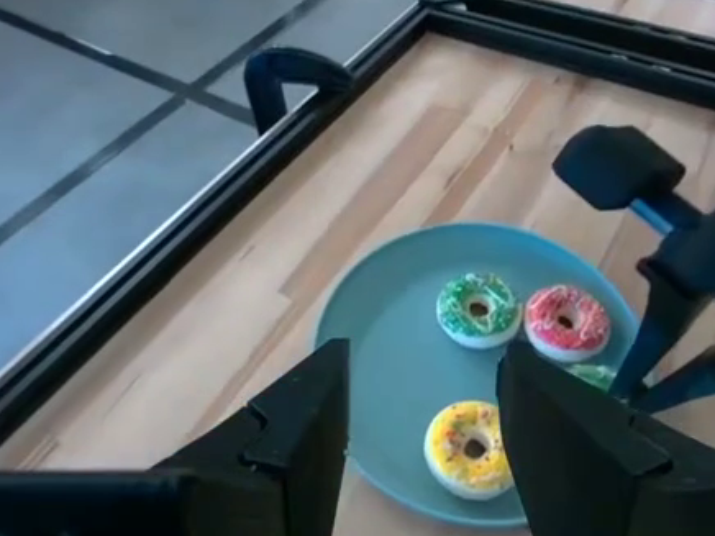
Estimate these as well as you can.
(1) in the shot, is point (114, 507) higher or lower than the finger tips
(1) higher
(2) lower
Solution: 2
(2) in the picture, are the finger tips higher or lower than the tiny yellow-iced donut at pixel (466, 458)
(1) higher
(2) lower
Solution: 1
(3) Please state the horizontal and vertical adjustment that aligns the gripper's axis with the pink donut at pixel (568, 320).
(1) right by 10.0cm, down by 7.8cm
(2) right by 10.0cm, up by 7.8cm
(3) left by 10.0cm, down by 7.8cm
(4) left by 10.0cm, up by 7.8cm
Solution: 1
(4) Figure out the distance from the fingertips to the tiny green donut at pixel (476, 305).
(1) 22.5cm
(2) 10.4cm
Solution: 1
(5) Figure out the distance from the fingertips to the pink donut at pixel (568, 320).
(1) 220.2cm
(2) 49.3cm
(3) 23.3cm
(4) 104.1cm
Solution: 3
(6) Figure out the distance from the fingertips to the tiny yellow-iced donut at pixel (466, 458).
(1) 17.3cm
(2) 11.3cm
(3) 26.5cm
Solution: 1
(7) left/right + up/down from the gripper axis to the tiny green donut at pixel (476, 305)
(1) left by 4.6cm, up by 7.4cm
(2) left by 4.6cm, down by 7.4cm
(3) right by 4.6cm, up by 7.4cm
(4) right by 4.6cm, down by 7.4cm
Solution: 4
